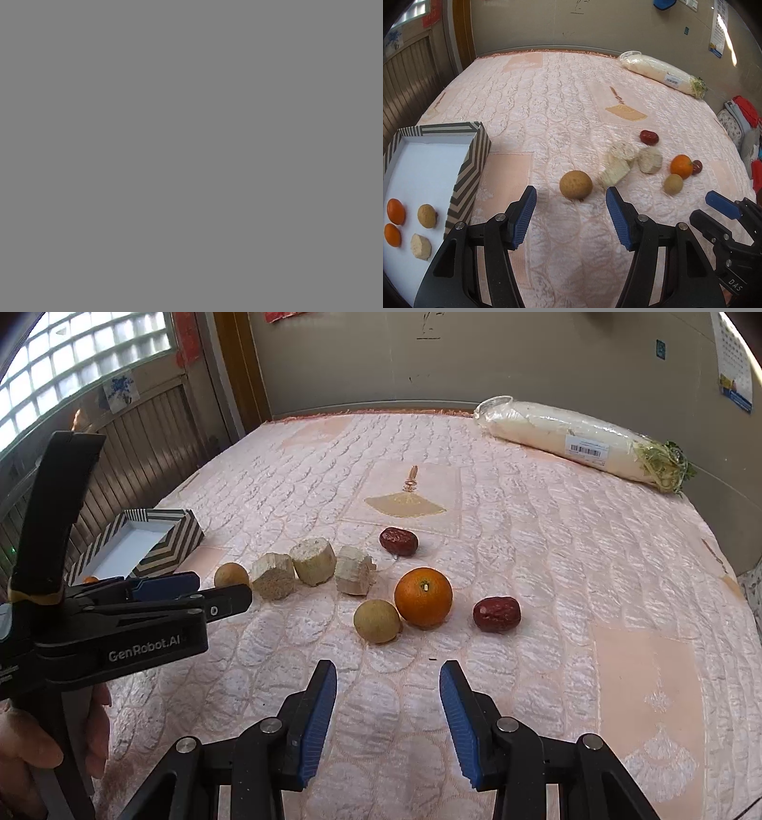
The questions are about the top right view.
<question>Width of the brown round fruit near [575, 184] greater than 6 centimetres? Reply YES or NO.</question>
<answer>NO</answer>
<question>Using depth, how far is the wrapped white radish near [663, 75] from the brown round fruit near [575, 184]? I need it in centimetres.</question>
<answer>40.0 centimetres</answer>
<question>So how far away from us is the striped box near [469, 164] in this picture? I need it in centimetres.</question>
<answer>11.0 centimetres</answer>
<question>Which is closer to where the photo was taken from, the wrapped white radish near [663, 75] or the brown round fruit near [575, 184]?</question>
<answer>the brown round fruit</answer>
